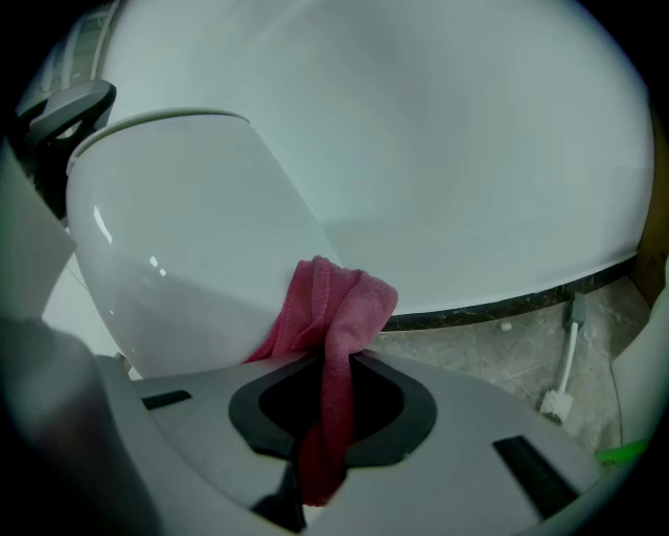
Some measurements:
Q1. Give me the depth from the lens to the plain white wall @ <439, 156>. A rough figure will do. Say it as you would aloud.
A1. nineteen centimetres

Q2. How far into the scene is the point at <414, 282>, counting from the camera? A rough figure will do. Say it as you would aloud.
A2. thirty-six centimetres

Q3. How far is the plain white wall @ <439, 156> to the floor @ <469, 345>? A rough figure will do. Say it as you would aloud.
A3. fifty-two centimetres

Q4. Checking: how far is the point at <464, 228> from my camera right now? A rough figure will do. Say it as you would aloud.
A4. twenty-four centimetres

